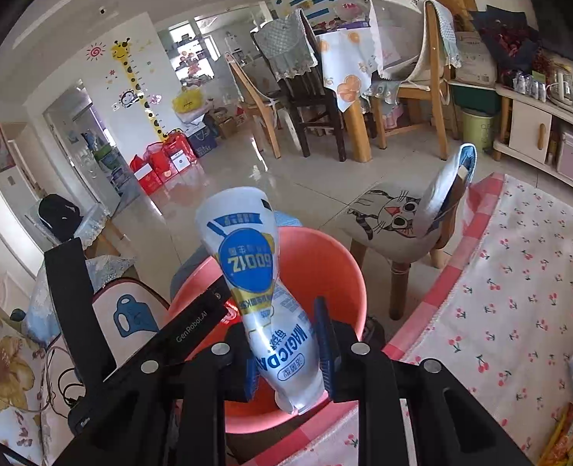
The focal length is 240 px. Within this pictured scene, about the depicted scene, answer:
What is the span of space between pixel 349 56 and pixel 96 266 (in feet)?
4.480

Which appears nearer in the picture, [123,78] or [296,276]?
[296,276]

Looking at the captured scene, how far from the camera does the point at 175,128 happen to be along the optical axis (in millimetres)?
2641

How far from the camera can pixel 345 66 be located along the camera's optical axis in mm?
929

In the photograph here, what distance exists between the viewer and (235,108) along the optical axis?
3125 millimetres

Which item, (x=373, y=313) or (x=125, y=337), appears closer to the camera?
(x=125, y=337)

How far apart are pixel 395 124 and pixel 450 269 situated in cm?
160.1

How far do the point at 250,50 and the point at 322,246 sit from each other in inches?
205.28

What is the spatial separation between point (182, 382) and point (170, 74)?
11.334 feet

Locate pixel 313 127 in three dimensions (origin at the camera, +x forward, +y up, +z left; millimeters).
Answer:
(1418, 680, -171)

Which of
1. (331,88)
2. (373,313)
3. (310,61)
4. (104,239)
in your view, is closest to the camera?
(373,313)

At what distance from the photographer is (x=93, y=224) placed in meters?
1.404

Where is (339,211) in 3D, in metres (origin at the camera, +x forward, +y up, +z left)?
(1.071, 0.099, -0.242)

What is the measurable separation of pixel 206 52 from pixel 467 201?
14.168ft

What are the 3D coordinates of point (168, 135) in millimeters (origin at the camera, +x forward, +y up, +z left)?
(2628, 1268, 1530)

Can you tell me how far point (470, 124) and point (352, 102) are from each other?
29.13 inches

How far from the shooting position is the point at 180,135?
247.9 cm

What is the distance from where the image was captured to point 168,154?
244.2 cm

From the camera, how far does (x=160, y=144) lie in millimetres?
2472

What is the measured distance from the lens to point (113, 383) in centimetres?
5.3

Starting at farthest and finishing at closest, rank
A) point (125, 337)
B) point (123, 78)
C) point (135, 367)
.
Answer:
point (123, 78)
point (125, 337)
point (135, 367)

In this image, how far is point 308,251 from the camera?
0.267m

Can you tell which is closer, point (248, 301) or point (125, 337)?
point (248, 301)
